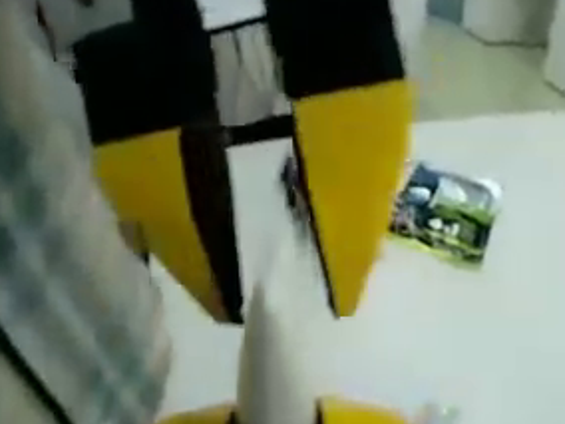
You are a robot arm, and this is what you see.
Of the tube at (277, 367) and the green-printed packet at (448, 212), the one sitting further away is the green-printed packet.
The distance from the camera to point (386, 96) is 7.0 cm.
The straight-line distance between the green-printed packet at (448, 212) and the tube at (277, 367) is 39.7 cm.
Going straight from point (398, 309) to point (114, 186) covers 31.2 cm.
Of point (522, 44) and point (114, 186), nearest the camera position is point (114, 186).
